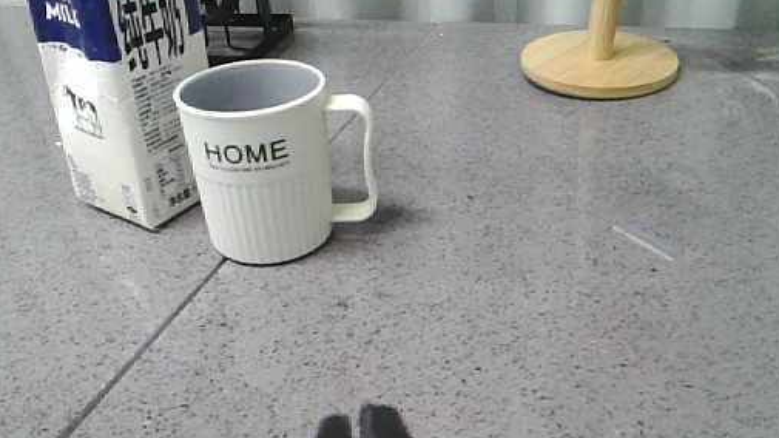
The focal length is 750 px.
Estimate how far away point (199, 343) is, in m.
0.380
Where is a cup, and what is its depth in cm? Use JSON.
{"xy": [255, 127], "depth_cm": 37.6}
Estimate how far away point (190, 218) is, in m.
0.489
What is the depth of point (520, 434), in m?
0.313
